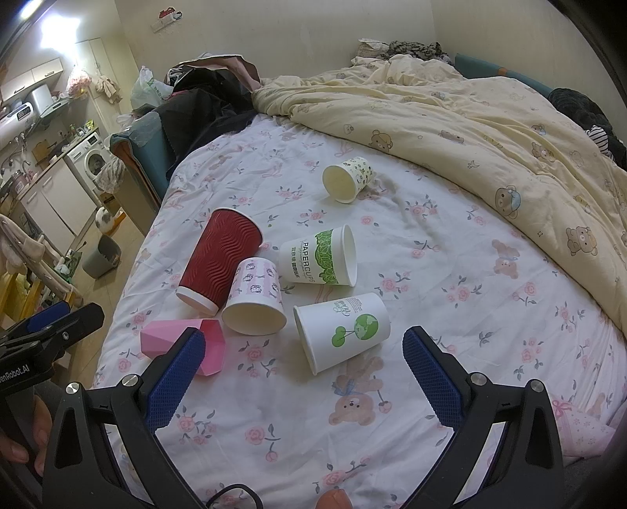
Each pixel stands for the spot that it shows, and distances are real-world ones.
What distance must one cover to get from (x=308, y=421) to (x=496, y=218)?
1.292ft

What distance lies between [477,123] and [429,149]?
0.794ft

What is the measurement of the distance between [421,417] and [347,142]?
0.57m

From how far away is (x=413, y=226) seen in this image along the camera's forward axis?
0.34 m

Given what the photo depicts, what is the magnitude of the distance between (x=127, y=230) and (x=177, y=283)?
1.57 m

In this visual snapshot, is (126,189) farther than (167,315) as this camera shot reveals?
Yes

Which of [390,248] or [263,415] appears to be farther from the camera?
[390,248]

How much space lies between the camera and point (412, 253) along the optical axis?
30.9 cm

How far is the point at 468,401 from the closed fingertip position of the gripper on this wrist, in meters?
0.09

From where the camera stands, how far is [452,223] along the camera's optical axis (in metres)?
0.31

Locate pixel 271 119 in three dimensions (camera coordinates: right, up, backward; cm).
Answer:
(-12.0, 52.6, -78.3)

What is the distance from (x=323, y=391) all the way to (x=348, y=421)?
42 millimetres

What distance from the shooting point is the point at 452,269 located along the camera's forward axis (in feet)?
0.90

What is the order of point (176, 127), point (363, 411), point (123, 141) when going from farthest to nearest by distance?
point (176, 127) → point (123, 141) → point (363, 411)

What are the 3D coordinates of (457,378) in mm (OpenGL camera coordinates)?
(54, -41, -64)

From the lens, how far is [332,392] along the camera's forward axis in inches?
8.52

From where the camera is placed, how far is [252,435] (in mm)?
195

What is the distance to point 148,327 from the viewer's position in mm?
243

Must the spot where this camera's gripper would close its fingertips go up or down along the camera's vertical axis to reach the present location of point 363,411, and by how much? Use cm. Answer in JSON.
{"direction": "down", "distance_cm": 10.9}

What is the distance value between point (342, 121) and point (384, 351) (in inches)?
20.30

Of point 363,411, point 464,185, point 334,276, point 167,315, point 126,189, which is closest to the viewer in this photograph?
point 363,411

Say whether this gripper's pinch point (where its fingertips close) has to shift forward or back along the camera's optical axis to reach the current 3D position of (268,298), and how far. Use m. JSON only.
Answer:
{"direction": "forward", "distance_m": 0.113}

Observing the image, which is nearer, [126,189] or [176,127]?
[176,127]

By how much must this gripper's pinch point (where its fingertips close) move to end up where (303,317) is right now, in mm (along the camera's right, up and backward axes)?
(-2, -13, -76)

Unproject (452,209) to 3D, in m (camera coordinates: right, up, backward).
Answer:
(0.236, 0.082, -0.327)

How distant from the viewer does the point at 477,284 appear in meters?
0.25

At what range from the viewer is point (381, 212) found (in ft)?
1.22
